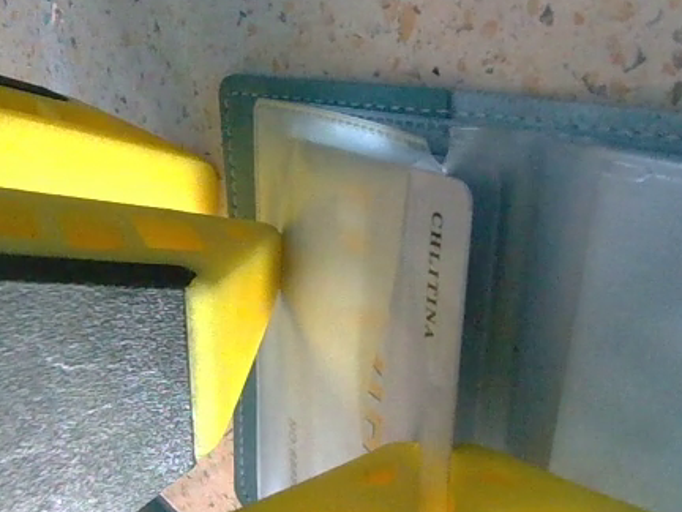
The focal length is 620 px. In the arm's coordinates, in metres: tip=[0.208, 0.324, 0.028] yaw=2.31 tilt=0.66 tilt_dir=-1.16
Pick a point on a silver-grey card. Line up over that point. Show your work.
Silver-grey card: pixel (434, 308)
Going straight down, the gripper lands at: (495, 422)
Error right in the image ≈ -0.005 m
Error up in the image ≈ 0.023 m
Image right, in the arm's axes = (cos(yaw), sin(yaw)) = (cos(2.31), sin(2.31)) = (-0.674, 0.739)
Image up, in the arm's axes = (-sin(yaw), cos(yaw)) = (-0.739, -0.674)
Move = error right × image right + error up × image up = -0.005 × (-0.674, 0.739) + 0.023 × (-0.739, -0.674) = (-0.014, -0.019) m
New position = tip + move = (0.208, 0.324) + (-0.014, -0.019) = (0.194, 0.305) m
Length of the move = √((-0.014)² + (-0.019)²) = 0.024 m
Lined up already (within 0.02 m)? 0.024 ≥ 0.02, so no
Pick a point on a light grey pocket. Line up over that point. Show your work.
Light grey pocket: pixel (332, 271)
Going straight down, the gripper lands at: (495, 422)
Error right in the image ≈ -0.032 m
Error up in the image ≈ 0.023 m
Image right, in the arm's axes = (cos(yaw), sin(yaw)) = (cos(2.31), sin(2.31)) = (-0.674, 0.739)
Image up, in the arm's axes = (-sin(yaw), cos(yaw)) = (-0.739, -0.674)
Move = error right × image right + error up × image up = -0.032 × (-0.674, 0.739) + 0.023 × (-0.739, -0.674) = (0.005, -0.039) m
New position = tip + move = (0.208, 0.324) + (0.005, -0.039) = (0.213, 0.285) m
Length of the move = √(0.005² + (-0.039)²) = 0.039 m
Lined up already (within 0.02 m)? 0.039 ≥ 0.02, so no
